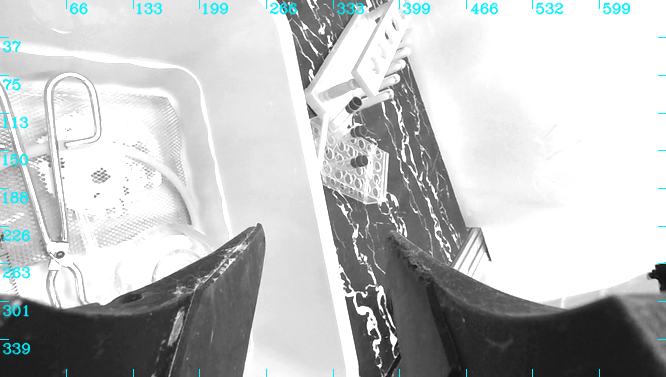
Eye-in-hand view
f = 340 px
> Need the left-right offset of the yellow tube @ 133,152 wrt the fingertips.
Left by 5.8 in
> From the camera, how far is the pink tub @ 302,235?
About 9.2 in
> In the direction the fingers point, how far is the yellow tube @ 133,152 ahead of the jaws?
About 4.2 in
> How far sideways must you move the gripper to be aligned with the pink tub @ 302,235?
Left by 0.6 in
